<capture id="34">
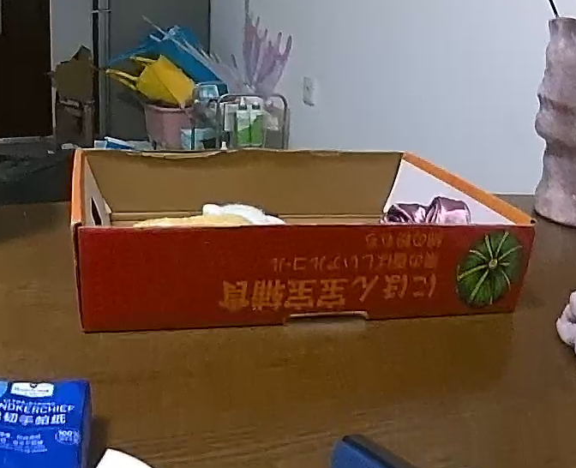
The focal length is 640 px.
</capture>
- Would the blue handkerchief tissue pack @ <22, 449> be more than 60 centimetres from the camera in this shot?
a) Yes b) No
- b)
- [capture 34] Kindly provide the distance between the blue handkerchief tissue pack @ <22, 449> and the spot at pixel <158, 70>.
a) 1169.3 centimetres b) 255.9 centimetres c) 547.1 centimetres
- b)
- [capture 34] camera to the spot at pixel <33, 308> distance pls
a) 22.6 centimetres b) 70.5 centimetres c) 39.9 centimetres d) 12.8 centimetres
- c)
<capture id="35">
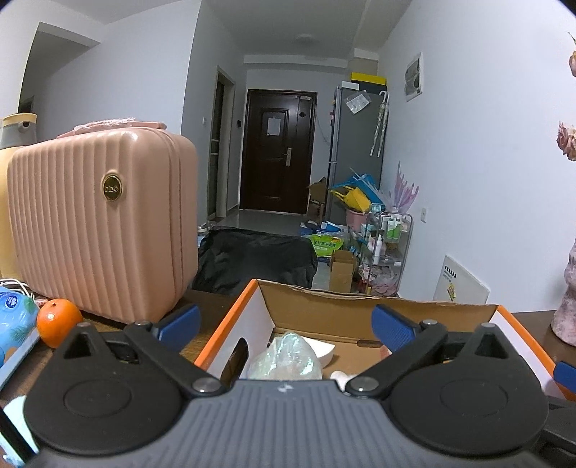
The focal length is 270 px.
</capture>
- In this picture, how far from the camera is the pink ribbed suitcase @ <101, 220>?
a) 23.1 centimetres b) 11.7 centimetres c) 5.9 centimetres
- a)
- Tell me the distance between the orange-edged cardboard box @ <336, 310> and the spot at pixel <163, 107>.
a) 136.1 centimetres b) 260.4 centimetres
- b)
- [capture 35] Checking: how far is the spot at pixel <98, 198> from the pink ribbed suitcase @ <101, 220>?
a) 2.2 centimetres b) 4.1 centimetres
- a)
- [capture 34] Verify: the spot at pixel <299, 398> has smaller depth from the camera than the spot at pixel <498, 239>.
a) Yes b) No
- a)
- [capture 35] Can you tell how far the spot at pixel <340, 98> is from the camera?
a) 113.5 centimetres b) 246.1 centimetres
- b)
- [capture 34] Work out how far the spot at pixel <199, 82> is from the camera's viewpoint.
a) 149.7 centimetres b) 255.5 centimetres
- b)
